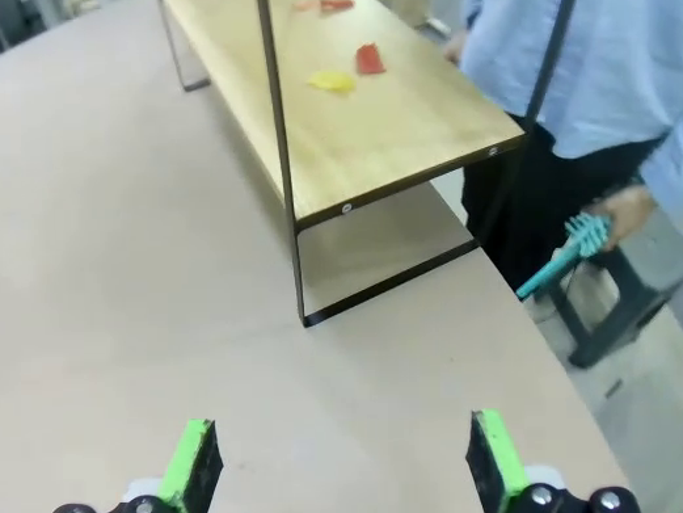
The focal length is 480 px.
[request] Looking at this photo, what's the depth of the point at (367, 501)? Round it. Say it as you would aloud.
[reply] Fourteen inches
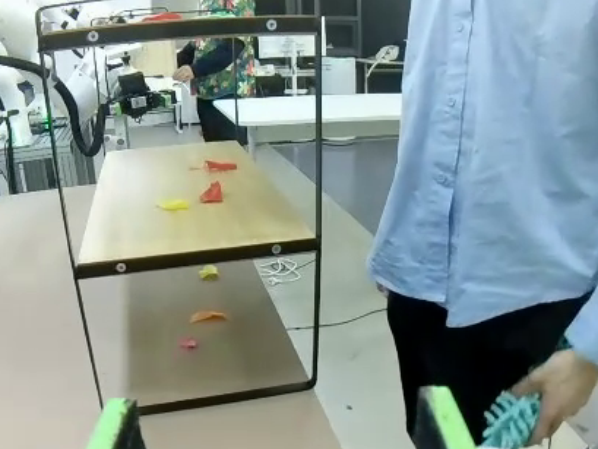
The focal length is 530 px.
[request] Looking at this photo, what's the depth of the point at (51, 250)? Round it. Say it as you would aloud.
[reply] Thirty-three inches
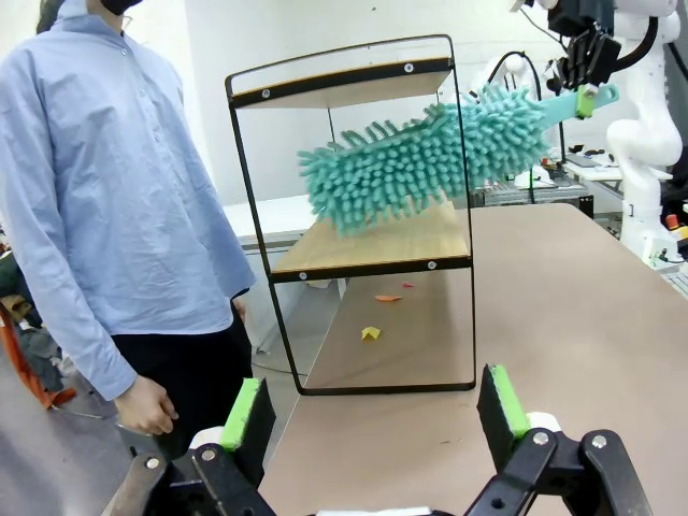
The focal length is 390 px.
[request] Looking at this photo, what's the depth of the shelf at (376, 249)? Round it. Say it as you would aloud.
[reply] Sixteen inches
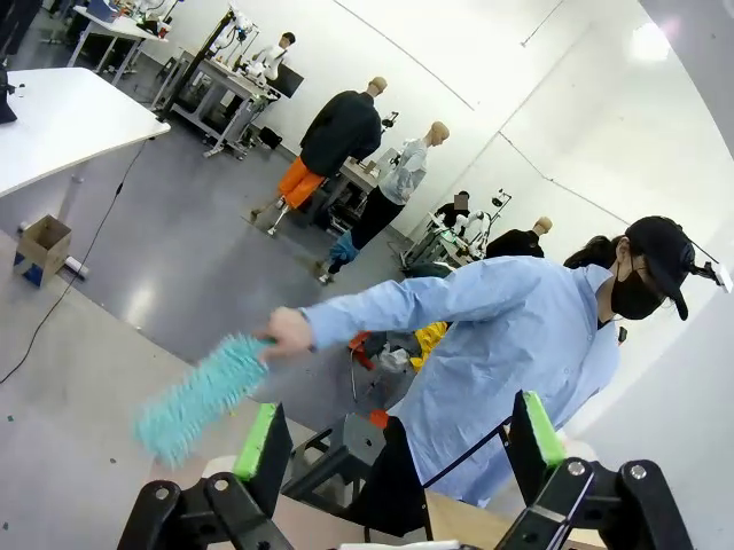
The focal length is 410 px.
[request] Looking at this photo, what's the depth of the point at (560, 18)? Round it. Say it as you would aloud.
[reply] One hundred eighty-seven inches
